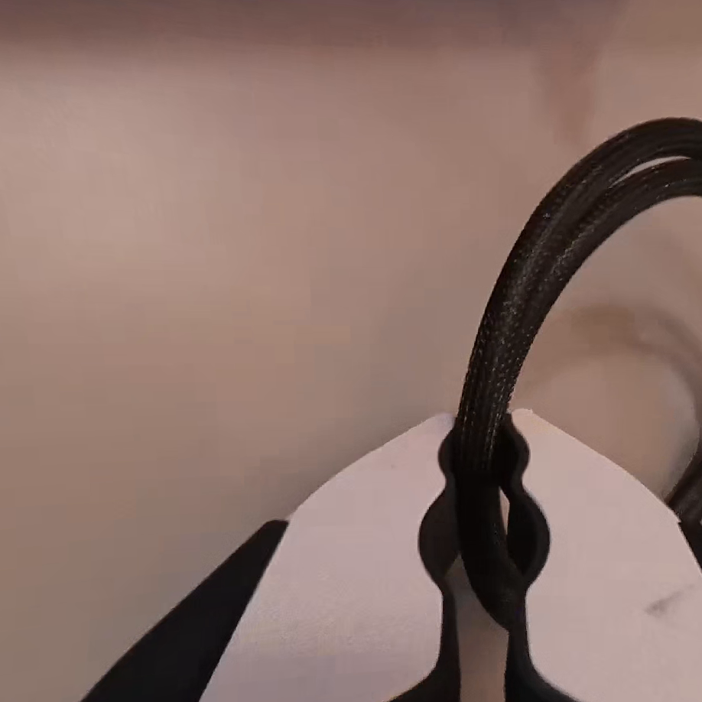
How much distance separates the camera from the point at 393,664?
0.07m

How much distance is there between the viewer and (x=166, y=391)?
0.16 meters

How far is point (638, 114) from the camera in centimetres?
20.3

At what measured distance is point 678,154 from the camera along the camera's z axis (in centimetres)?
12.1

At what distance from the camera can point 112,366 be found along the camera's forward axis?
0.515 feet

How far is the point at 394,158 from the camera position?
0.593 ft

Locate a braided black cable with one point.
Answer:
(512, 303)

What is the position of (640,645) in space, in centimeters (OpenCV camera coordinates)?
(3.5, 3.6, 6.4)

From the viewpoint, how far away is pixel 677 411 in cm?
18.8

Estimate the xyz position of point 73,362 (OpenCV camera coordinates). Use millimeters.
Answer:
(-59, 5, 156)

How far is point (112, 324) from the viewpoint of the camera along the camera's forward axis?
0.521 ft
